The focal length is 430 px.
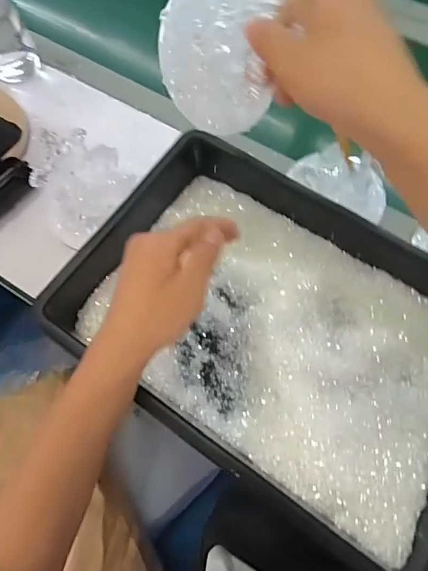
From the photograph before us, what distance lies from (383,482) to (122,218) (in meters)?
0.365

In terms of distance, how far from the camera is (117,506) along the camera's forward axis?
0.877 meters

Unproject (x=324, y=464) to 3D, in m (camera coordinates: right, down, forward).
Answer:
(0.104, 0.166, 0.411)

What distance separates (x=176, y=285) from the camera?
33.2cm

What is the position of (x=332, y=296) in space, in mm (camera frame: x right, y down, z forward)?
(136, 11, 485)

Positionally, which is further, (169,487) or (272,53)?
(169,487)

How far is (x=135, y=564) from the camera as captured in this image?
89.1 cm

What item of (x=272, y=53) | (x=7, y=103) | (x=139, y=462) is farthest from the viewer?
(x=139, y=462)

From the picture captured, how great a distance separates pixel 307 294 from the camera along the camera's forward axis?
0.479m

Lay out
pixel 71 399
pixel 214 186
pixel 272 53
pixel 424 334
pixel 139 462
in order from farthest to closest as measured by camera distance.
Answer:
pixel 139 462, pixel 214 186, pixel 424 334, pixel 71 399, pixel 272 53

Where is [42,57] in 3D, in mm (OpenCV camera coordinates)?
(-264, -352, 653)

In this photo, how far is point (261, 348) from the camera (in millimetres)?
468

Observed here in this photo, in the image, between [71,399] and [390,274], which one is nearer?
[71,399]

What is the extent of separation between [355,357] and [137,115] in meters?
0.443

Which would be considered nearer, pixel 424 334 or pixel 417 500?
pixel 417 500

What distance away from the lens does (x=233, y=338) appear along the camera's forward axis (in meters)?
0.489

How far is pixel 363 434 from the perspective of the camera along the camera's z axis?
0.433 metres

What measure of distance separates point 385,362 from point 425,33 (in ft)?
1.979

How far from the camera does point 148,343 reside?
338 mm

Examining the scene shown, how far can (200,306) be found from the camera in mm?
336

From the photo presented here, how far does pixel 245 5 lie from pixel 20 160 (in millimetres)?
369

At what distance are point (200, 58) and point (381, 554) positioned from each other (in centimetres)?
43.9

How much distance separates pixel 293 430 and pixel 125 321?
0.205m
